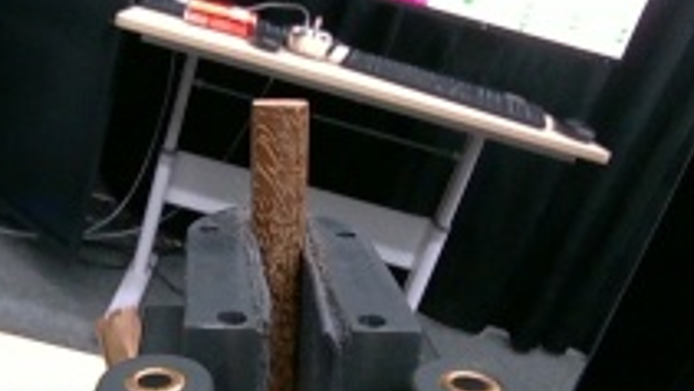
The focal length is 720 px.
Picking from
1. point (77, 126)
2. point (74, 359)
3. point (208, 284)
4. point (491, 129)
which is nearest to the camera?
point (208, 284)

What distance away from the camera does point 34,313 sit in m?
1.588

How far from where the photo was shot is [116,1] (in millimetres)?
1487

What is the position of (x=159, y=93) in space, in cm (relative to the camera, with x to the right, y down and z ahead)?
(-51.6, -28.1, 193.5)

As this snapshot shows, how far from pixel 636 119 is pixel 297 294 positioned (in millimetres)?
2173

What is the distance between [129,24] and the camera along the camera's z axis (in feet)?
4.452

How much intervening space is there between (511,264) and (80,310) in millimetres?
1267

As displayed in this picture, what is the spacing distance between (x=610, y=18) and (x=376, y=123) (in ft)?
1.925

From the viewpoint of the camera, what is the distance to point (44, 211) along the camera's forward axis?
5.634ft

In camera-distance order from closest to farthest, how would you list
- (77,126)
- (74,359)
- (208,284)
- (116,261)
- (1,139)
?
(208,284), (74,359), (77,126), (1,139), (116,261)

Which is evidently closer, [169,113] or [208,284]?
[208,284]

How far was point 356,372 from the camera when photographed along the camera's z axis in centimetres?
7.7

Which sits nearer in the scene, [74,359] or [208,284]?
[208,284]

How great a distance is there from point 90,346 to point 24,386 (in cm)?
118.2

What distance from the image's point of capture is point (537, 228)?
223.7cm

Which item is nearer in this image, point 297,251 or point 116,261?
point 297,251

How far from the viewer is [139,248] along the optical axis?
184.8 cm

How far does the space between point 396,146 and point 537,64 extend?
1.361 feet

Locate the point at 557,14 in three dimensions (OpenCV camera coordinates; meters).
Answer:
(0.444, -0.390, 1.700)

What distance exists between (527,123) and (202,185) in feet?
2.674

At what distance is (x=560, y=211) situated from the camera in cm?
221.6

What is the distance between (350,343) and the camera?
7.6 cm

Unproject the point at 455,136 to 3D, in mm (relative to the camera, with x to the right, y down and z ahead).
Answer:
(274, -152, 1992)
